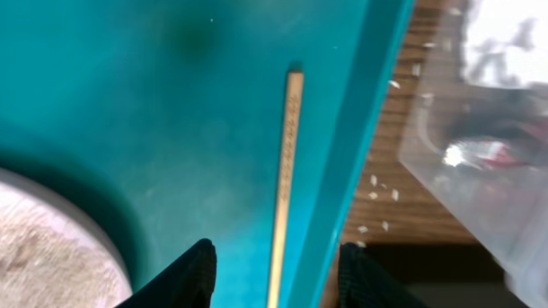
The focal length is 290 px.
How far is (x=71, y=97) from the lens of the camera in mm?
135

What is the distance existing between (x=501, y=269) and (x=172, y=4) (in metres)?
0.262

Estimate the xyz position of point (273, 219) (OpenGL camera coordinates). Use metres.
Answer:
(0.000, -0.041, -0.182)

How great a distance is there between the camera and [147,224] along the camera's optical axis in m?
0.169

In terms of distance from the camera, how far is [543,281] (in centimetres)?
8.8

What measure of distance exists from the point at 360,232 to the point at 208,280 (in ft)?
0.467

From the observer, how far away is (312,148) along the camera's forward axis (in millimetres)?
167

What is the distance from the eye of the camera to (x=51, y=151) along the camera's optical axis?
0.144 meters

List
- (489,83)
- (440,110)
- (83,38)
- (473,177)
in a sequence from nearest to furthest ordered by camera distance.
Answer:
(83,38) → (489,83) → (440,110) → (473,177)

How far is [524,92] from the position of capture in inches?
5.85

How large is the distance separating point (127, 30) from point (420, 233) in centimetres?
22.5

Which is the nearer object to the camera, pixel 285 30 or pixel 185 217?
pixel 285 30

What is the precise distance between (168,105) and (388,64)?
109 mm

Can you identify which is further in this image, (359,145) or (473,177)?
(473,177)

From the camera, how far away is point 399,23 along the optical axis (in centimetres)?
13.1

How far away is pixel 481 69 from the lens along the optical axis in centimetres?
14.9

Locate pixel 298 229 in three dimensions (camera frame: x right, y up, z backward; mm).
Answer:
(16, -49, -190)

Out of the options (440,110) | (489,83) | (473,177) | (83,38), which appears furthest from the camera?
(473,177)

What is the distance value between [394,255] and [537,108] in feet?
0.404

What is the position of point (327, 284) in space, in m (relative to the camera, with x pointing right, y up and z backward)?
(0.041, -0.099, -0.222)

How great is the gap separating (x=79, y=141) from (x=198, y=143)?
57 mm

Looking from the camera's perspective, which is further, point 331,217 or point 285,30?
point 331,217

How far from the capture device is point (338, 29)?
0.468ft
